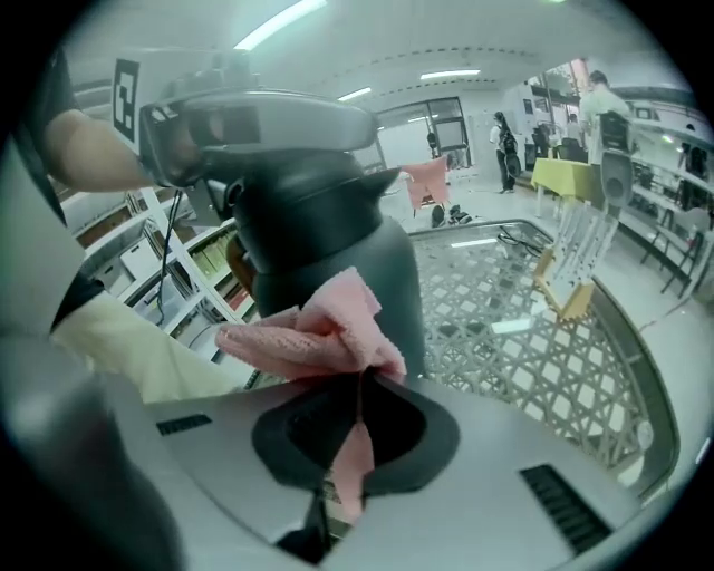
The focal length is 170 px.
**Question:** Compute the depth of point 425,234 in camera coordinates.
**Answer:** That's 470 mm.

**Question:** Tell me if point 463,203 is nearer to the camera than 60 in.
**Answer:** no

